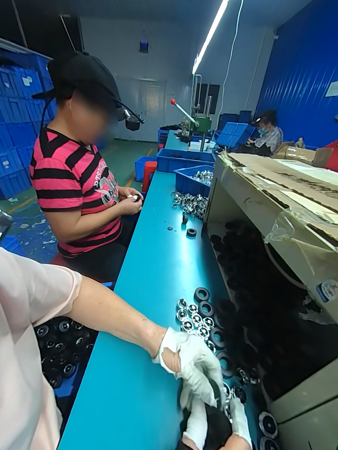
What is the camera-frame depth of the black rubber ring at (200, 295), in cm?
42.2
